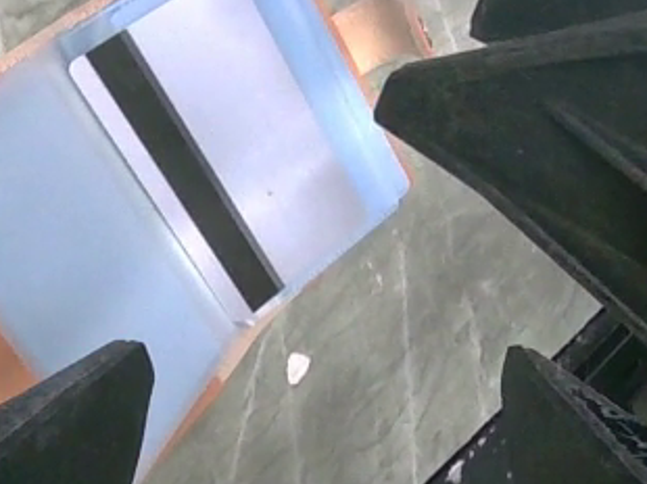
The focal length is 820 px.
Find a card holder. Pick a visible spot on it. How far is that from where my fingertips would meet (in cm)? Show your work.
Where the fingertips would meet: at (361, 371), depth ≈ 14.9 cm
Card holder: at (155, 170), depth ≈ 21.5 cm
Forward = object depth − fingertip depth = 21.5 − 14.9 = 6.6 cm
Right of the fingertips ≈ -5.4 cm
Down from the fingertips ≈ -4.5 cm
Distance = √(forward² + right² + down²) = √(6.6² + (-5.4)² + (-4.5)²) = 9.6 cm
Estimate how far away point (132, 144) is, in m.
0.211
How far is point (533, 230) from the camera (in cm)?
15.8
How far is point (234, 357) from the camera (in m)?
0.241
